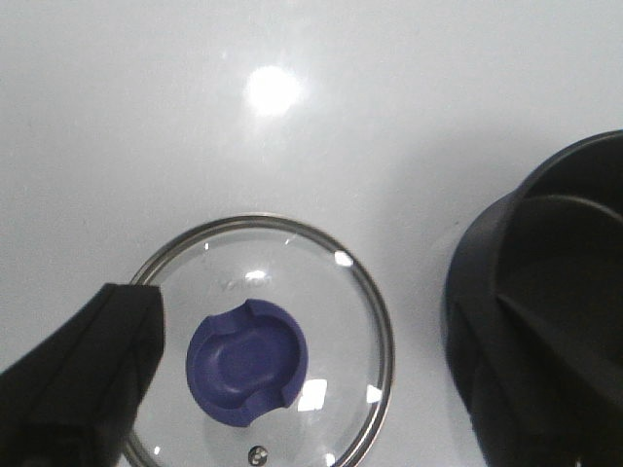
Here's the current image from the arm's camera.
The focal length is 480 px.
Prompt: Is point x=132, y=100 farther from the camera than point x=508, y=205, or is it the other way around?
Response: point x=132, y=100

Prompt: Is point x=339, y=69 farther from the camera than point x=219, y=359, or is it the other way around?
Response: point x=339, y=69

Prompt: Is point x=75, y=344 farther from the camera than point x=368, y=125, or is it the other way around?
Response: point x=368, y=125

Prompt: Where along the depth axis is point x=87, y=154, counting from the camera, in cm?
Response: roughly 32.1 cm

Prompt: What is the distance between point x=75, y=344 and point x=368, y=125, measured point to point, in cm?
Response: roughly 27.7 cm

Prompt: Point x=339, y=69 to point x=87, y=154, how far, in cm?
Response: roughly 18.3 cm

